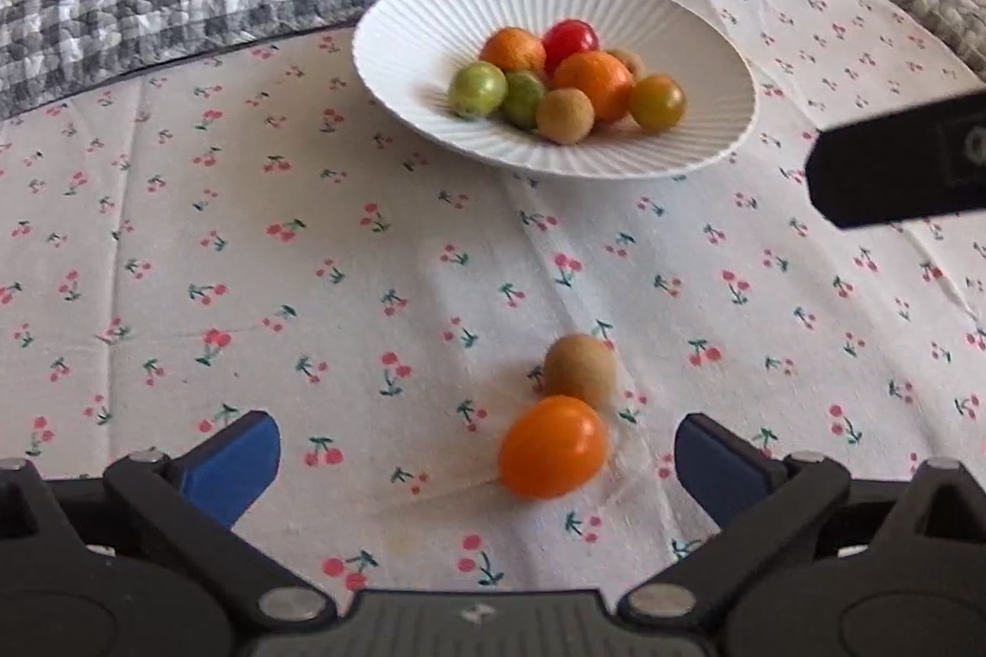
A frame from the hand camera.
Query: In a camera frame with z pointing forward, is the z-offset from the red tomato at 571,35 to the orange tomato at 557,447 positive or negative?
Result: Negative
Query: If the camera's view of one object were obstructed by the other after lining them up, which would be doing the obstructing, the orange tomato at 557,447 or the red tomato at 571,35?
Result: The orange tomato
